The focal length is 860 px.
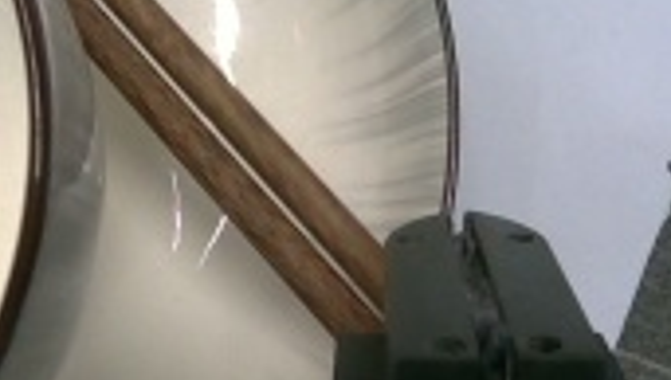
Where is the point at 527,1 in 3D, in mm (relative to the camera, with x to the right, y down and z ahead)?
(39, -38, 172)

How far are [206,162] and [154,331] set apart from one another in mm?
49

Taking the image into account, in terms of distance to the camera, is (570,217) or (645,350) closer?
(570,217)

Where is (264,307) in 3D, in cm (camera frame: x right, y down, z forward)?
(-1.2, 2.1, 15.2)

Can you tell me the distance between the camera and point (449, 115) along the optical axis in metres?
0.14

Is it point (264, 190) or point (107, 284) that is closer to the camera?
point (264, 190)

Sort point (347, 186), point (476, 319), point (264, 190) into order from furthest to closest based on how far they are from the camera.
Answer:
point (347, 186), point (264, 190), point (476, 319)

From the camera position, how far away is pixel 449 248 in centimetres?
10.3

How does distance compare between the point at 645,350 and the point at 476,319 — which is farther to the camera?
the point at 645,350

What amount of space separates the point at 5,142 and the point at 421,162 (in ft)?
0.22

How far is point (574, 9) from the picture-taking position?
17.1 cm

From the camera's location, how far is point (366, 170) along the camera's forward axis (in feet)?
0.49

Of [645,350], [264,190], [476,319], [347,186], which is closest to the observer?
[476,319]

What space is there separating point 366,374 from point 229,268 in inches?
2.86

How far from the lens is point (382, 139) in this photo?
0.15 meters

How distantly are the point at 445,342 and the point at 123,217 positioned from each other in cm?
9.1

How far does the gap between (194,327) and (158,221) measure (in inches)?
0.80

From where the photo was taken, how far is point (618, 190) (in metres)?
0.17

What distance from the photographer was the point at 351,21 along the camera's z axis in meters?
0.15

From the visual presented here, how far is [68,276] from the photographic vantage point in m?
0.11

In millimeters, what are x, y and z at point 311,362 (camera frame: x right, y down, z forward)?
(-4, 30, 147)

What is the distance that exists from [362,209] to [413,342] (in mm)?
69

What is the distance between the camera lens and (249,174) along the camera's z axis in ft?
0.38
